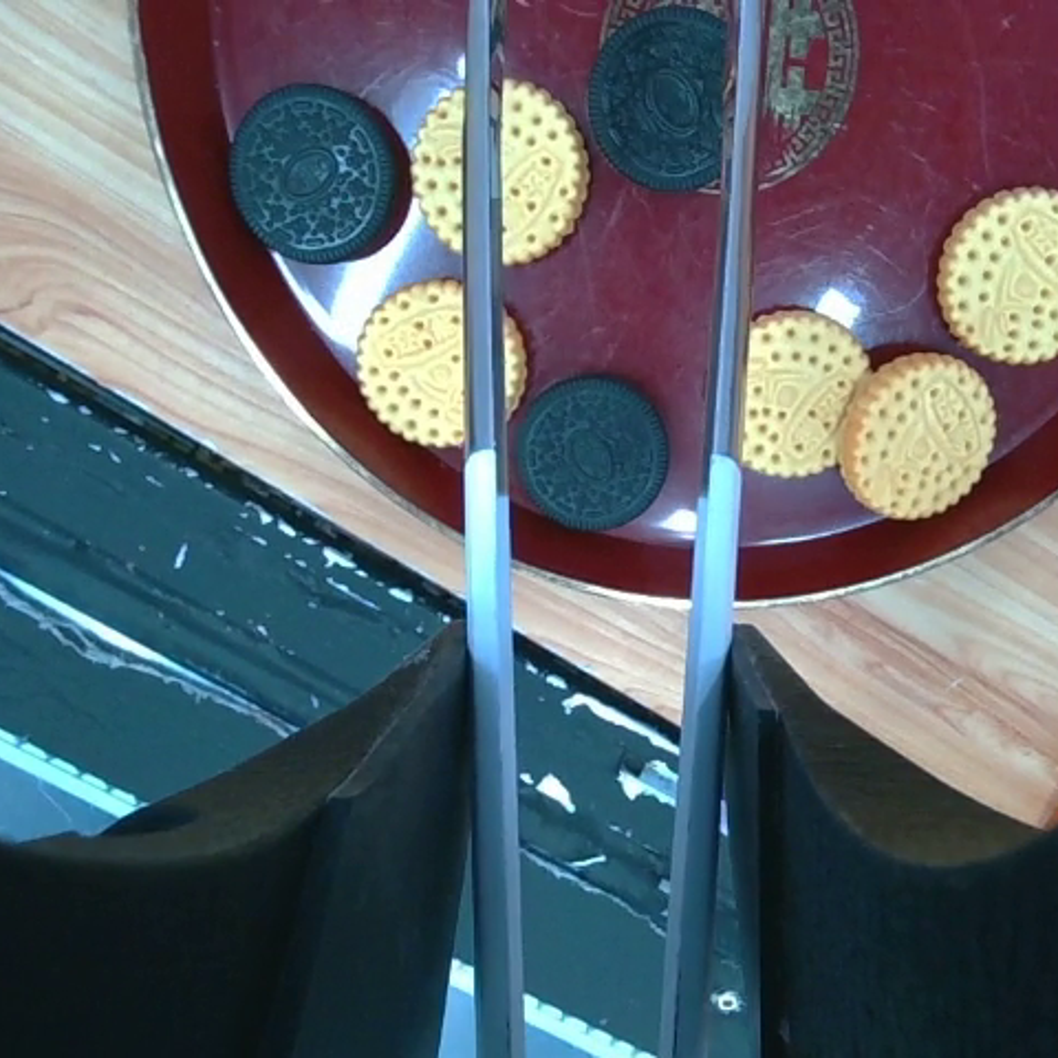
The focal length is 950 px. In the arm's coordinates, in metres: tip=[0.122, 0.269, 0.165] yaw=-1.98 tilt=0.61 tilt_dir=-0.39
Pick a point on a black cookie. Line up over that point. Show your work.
Black cookie: pixel (660, 89)
Going straight down, the gripper lands at: (631, 475)
Gap right in the image ≈ 0.008 m
Gap up in the image ≈ 0.105 m
Image right, in the arm's axes = (cos(yaw), sin(yaw)) = (cos(-1.98), sin(-1.98)) = (-0.398, -0.917)
Image up, in the arm's axes = (-sin(yaw), cos(yaw)) = (0.917, -0.398)
Move = gap right × image right + gap up × image up = 0.008 × (-0.398, -0.917) + 0.105 × (0.917, -0.398) = (0.093, -0.049) m
New position = tip + move = (0.122, 0.269) + (0.093, -0.049) = (0.215, 0.220) m
Distance to move = √(0.093² + (-0.049)²) = 0.105 m
Lined up already (within 0.02 m)? 0.105 ≥ 0.02, so no
